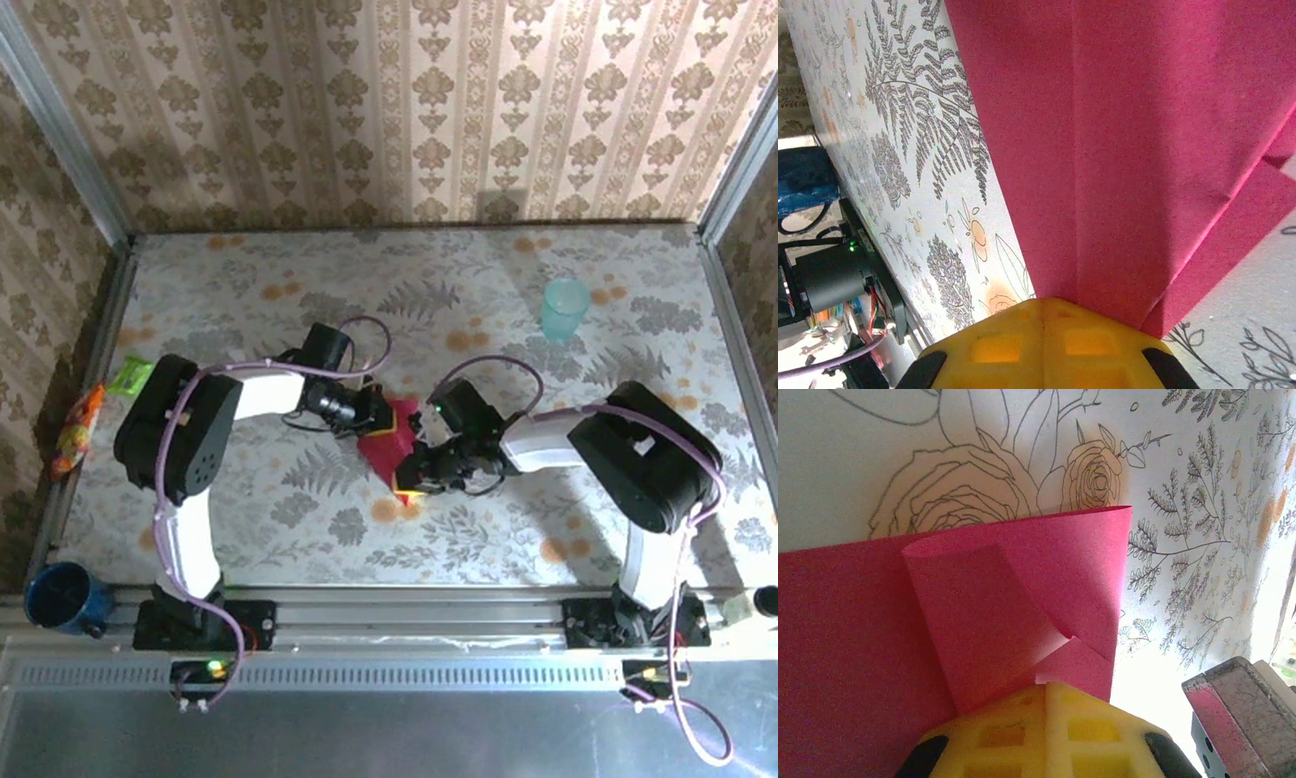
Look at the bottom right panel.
Please report the distance between the lens and the paper at (1013, 599). Report lengths in cm. Answer in JSON.
Answer:
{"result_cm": 7.2}
How far does the camera sit from the surface at (1279, 541)? Report lengths in cm. Answer in JSON.
Answer:
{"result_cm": 29.7}
closer one? the surface at (990, 706) / the surface at (888, 421)
Answer in JSON.
Answer:
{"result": "surface at (888, 421)"}
Please report the distance between the lens and the surface at (972, 608). Report lengths in cm. Answer in JSON.
Answer:
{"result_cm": 6.5}
How far from the surface at (972, 608) is the paper at (1013, 599)? Report lengths in cm. Answer in JSON.
Answer:
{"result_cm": 1.0}
For this image, determine the depth of the surface at (1009, 532). Report lengths in cm. Answer in JSON.
Answer:
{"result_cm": 6.7}
At what distance from the camera does the surface at (1115, 417) appear? Report lengths in cm. Answer in JSON.
Answer:
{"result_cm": 8.7}
